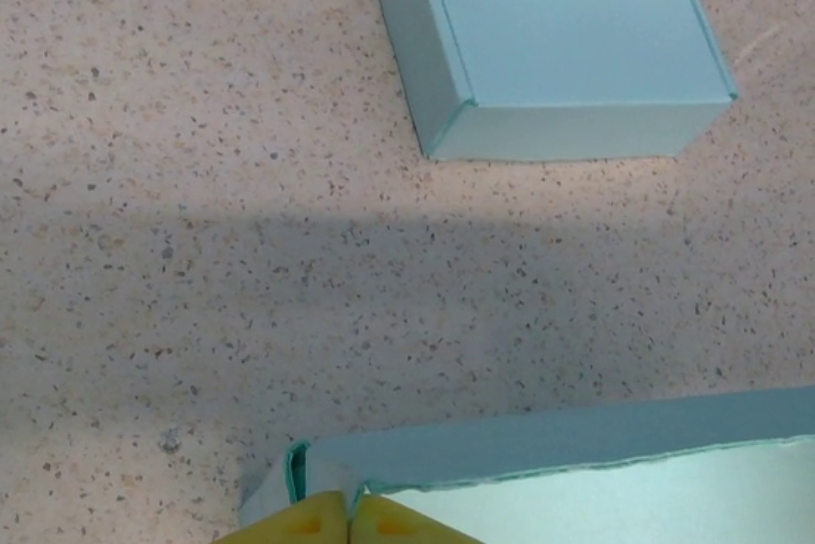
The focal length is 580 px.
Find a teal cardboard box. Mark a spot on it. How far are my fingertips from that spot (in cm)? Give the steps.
Where the fingertips would meet: at (350, 530), depth ≈ 9.3 cm
Teal cardboard box: at (530, 61), depth ≈ 24.2 cm
Ahead = object depth - fingertip depth = 24.2 - 9.3 = 14.9 cm
Right of the fingertips ≈ 7.9 cm
Down from the fingertips ≈ -14.3 cm
Total distance = √(ahead² + right² + down²) = √(14.9² + 7.9² + (-14.3)²) = 22.1 cm
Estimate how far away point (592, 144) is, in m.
0.276
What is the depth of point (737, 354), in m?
0.282
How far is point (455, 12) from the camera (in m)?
0.239
